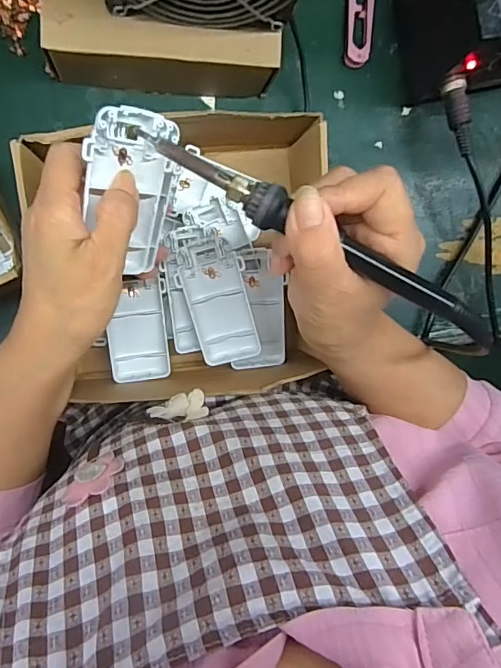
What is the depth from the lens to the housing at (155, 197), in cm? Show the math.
Opposite edges: (130, 106), (130, 276)
True size across the view ≈ 10.1 cm
Apparent size = 276 − 106 = 170 px
Focal length ≈ 470 px
Depth = focal length × true size / apparent size = 470 × 10.1 / 170 = 27.9 cm
